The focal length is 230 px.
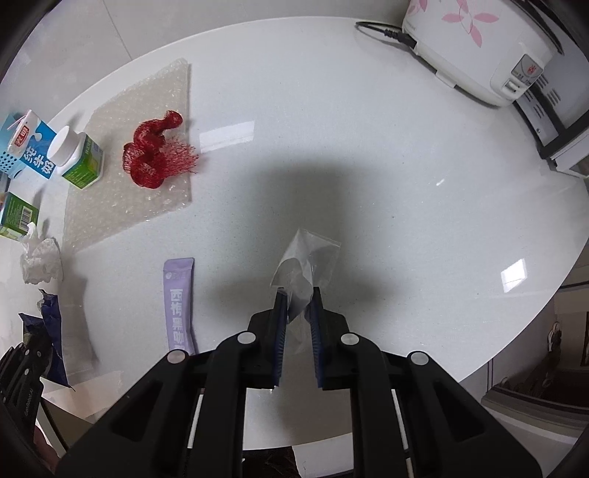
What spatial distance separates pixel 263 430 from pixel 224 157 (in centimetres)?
22.6

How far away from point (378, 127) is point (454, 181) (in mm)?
93

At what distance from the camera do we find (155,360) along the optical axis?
136 mm

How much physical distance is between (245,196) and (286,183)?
1.32 inches

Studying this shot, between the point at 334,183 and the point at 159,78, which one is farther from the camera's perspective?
the point at 159,78

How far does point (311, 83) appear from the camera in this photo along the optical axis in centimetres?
20.1

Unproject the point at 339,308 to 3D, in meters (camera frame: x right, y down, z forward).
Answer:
(0.028, 0.049, 0.153)

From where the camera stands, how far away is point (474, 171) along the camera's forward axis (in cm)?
18.8

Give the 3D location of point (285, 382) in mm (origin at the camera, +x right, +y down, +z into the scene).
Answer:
(-10, 103, 140)

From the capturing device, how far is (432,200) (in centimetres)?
17.5

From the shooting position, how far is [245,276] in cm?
15.5

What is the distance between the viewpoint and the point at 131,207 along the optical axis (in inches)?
6.30

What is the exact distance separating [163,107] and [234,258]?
19.3 centimetres

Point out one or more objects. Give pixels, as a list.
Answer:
- white rice cooker (475, 48)
- clear plastic bag (307, 261)

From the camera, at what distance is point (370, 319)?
0.152m

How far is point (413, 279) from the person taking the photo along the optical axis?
0.159 metres

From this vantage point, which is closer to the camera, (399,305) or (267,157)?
(399,305)

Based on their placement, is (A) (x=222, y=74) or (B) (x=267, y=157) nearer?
(B) (x=267, y=157)
